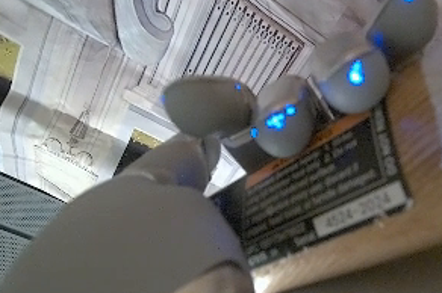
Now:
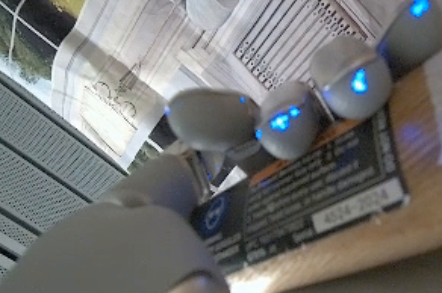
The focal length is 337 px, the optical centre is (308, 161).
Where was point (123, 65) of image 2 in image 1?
[70, 116]
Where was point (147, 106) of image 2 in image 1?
[104, 151]
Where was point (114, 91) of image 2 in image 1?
[66, 144]
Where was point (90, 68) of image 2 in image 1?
[36, 127]
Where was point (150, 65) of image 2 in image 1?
[98, 110]
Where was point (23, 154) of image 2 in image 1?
out of view
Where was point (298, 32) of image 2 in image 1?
[238, 51]
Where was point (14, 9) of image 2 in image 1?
out of view
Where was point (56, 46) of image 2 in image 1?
out of view
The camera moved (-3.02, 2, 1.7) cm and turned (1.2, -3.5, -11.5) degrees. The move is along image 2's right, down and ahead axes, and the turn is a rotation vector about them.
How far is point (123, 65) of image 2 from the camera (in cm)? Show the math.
Match in image 1: (70, 116)
Lens distortion: small, but non-square pixels can throw off triangulation
Estimated depth ≈ 61.0 cm
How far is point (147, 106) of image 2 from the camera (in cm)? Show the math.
Match in image 1: (104, 151)
Lens distortion: small, but non-square pixels can throw off triangulation
Estimated depth ≈ 63.3 cm
